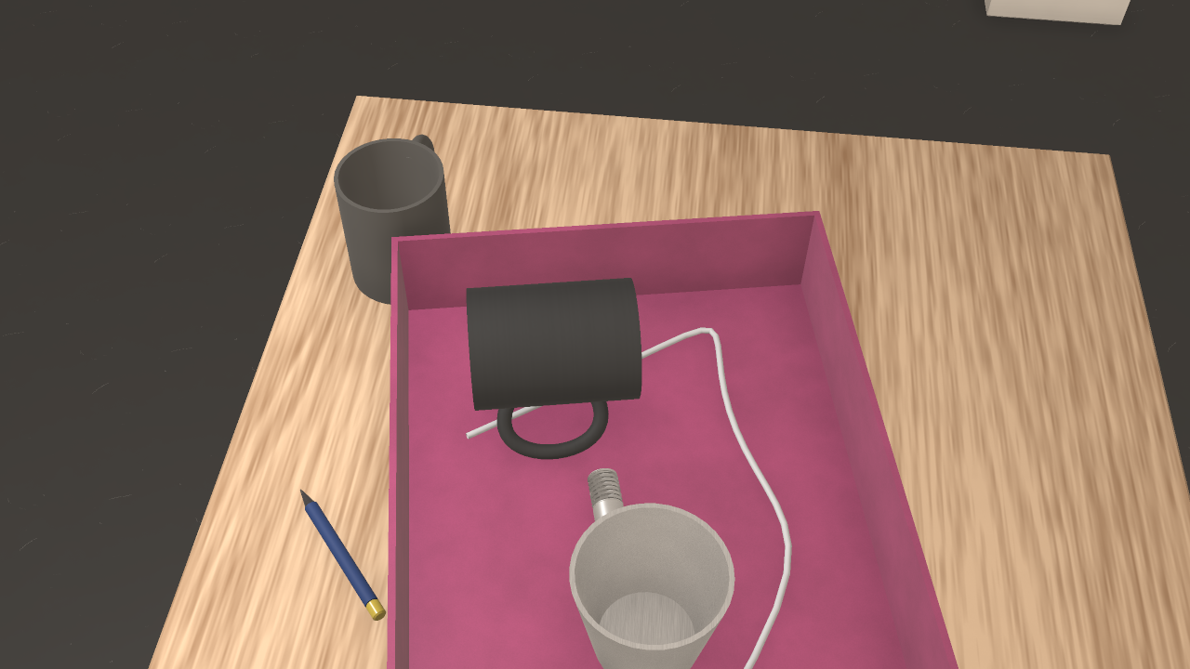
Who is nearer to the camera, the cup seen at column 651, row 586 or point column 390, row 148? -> the cup seen at column 651, row 586
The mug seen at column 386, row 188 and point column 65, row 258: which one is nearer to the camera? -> the mug seen at column 386, row 188
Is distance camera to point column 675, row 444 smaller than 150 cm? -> yes
